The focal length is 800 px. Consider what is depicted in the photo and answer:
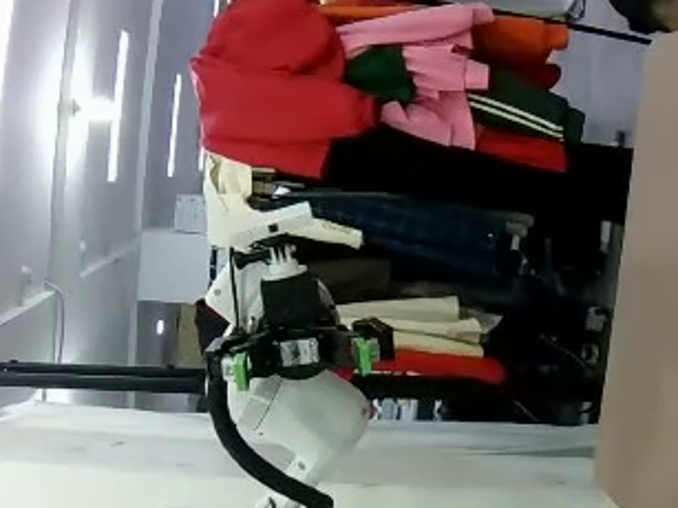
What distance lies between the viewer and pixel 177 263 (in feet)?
19.49

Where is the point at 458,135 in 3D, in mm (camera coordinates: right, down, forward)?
(272, -275, 1828)

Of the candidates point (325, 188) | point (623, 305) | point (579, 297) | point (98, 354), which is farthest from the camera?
point (98, 354)

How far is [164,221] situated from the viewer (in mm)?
6167

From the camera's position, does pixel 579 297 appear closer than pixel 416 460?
No

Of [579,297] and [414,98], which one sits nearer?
[414,98]

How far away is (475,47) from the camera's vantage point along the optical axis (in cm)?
188.4

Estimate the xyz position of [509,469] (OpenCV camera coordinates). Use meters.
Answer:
(0.460, 0.581, 2.085)

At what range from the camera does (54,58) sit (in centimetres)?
372.5

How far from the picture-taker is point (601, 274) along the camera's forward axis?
327.8cm

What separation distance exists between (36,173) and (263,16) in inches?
86.61

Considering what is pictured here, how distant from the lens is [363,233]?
195.1cm

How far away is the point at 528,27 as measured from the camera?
1.87 m

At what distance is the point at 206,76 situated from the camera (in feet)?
6.23

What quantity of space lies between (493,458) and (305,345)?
1636mm

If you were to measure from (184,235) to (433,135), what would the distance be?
434.1 centimetres

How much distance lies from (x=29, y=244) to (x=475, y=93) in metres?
2.57

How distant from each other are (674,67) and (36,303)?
11.424 ft

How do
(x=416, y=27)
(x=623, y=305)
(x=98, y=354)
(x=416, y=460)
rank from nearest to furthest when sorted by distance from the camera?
1. (x=623, y=305)
2. (x=416, y=27)
3. (x=416, y=460)
4. (x=98, y=354)

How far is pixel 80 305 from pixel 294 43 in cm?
305.9

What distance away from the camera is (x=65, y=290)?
4208mm

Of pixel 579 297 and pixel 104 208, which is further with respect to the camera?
pixel 104 208

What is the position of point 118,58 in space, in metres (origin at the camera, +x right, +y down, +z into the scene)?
(-1.401, -1.251, 4.873)
